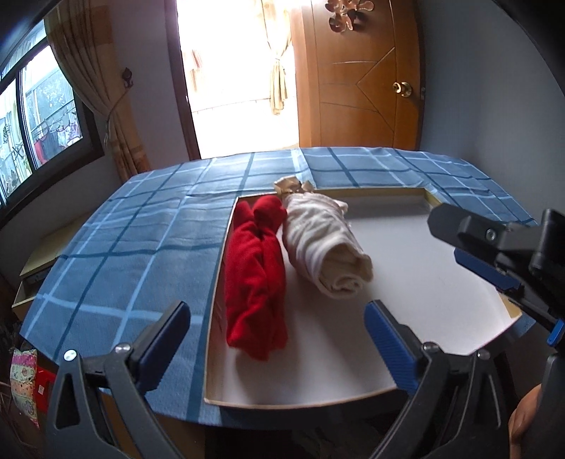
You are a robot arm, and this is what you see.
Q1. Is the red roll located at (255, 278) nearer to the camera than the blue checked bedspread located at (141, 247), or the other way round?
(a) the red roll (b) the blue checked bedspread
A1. (a)

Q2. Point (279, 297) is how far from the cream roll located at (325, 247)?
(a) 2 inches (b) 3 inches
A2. (a)

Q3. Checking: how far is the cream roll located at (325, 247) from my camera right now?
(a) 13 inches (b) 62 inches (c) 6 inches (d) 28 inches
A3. (c)

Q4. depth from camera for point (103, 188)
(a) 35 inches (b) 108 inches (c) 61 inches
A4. (a)

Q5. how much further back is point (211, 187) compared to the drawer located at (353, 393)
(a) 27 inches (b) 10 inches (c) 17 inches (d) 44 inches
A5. (b)

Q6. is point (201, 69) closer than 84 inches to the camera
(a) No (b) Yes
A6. (b)

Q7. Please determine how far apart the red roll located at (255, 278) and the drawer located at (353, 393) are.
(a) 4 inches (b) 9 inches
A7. (a)

